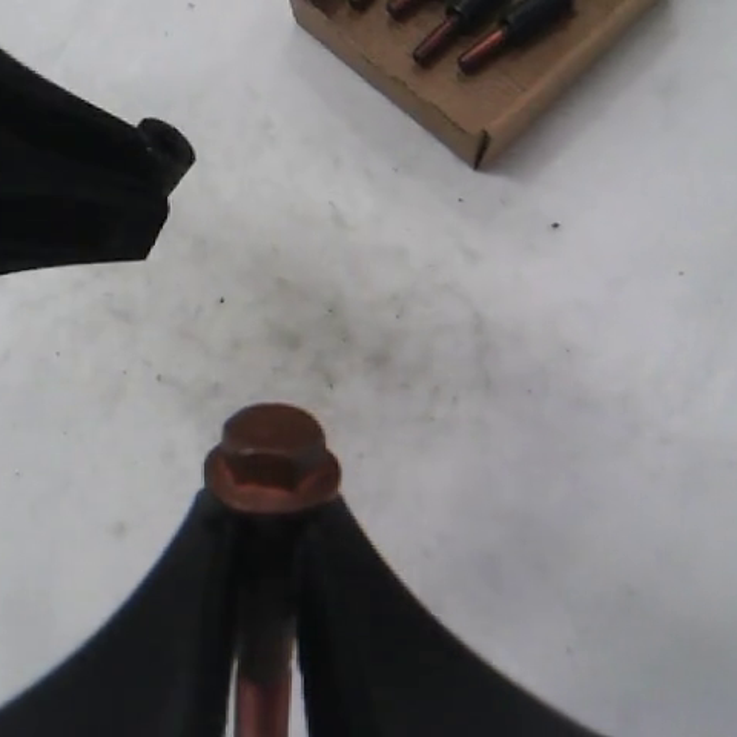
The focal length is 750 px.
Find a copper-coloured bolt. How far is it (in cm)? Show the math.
Position in the image: (274, 467)
Endpoints: (208, 459), (335, 459)
Span in the image = 335 − 208 = 127 px
True span ≈ 1.9 cm
Distance from the camera = focal length × true span / span in the image = 750 × 1.9 / 127 = 11.2 cm
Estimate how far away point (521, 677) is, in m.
0.348
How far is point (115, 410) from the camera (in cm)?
41.6
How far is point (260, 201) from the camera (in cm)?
43.2
